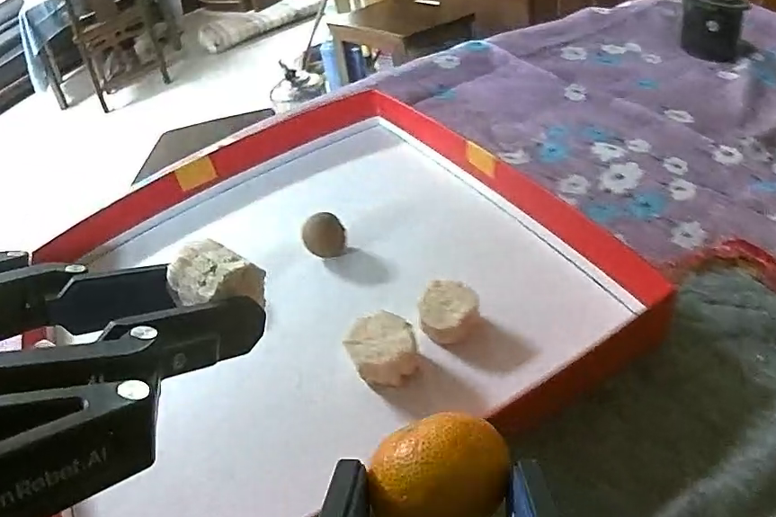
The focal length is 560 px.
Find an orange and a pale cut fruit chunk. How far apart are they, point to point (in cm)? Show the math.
Orange: pixel (440, 471), depth ≈ 11.1 cm
Pale cut fruit chunk: pixel (379, 345), depth ≈ 20.7 cm
Difference across the image ≈ 3.2 cm
Depth difference = 20.7 − 11.1 = 9.6 cm
Total distance = √(difference across the image² + depth difference²) = √(3.2² + 9.6²) = 10.1 cm
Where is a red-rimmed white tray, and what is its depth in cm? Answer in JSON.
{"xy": [254, 431], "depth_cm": 21.0}
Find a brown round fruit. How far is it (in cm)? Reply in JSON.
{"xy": [325, 236], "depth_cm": 25.9}
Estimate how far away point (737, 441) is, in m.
0.19
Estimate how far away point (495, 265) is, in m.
0.26
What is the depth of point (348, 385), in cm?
22.0
